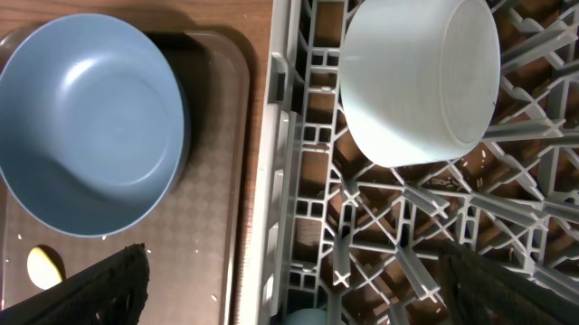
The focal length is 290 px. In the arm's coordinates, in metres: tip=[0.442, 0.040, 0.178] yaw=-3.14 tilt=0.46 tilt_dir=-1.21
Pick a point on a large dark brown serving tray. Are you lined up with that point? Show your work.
Large dark brown serving tray: at (185, 231)
Going straight down, the gripper lands at: (320, 200)
Offset right in the picture ~ -0.137 m
Offset up in the picture ~ -0.038 m
Picture right, in the arm's axes = (cos(yaw), sin(yaw)) = (cos(-3.14), sin(-3.14)) = (-1.000, -0.002)
Picture up, in the arm's axes = (-sin(yaw), cos(yaw)) = (0.002, -1.000)
Move = offset right * picture right + offset up * picture up = -0.137 * (-1.000, -0.002) + (-0.038) * (0.002, -1.000) = (0.137, 0.038) m
Goal = tip + move = (0.442, 0.040) + (0.137, 0.038) = (0.579, 0.078) m
Distance to move = sqrt(0.137**2 + 0.038**2) = 0.142 m
Lined up (within 0.02 m)? 0.142 >= 0.02, so no
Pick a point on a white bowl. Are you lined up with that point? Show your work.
White bowl: at (421, 54)
Going straight down, the gripper lands at: (320, 200)
Offset right in the picture ~ 0.057 m
Offset up in the picture ~ 0.090 m
Picture right, in the arm's axes = (cos(yaw), sin(yaw)) = (cos(-3.14), sin(-3.14)) = (-1.000, -0.002)
Picture up, in the arm's axes = (-sin(yaw), cos(yaw)) = (0.002, -1.000)
Move = offset right * picture right + offset up * picture up = 0.057 * (-1.000, -0.002) + 0.090 * (0.002, -1.000) = (-0.057, -0.090) m
Goal = tip + move = (0.442, 0.040) + (-0.057, -0.090) = (0.385, -0.050) m
Distance to move = sqrt((-0.057)**2 + (-0.090)**2) = 0.107 m
Lined up (within 0.02 m)? 0.107 >= 0.02, so no
